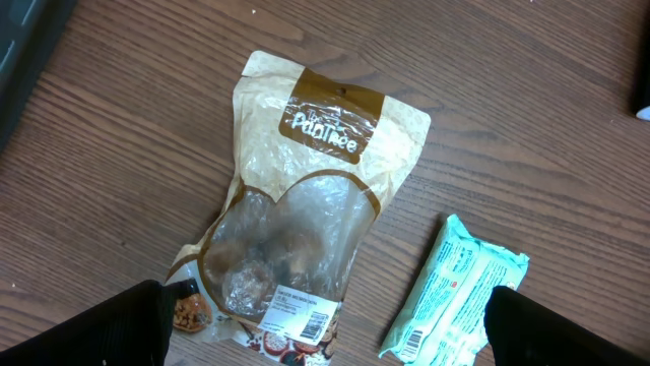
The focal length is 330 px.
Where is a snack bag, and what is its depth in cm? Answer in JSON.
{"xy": [330, 137], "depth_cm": 25.3}
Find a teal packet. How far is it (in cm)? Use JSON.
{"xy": [437, 337], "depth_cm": 26.3}
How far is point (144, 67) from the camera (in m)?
0.26
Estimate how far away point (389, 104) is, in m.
0.27
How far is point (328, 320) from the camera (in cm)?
24.3
